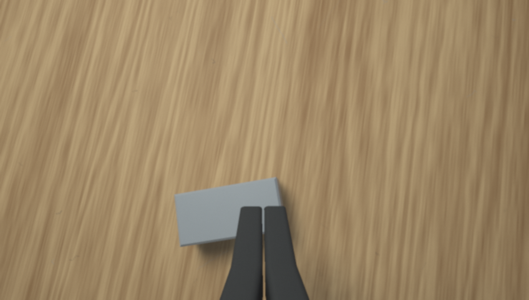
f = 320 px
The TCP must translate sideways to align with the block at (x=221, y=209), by 2 centimetres left.
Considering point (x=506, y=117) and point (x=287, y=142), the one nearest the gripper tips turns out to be point (x=287, y=142).
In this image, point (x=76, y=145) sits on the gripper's left.
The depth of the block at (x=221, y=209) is 16 centimetres.
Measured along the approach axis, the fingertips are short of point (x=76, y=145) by 8 centimetres.
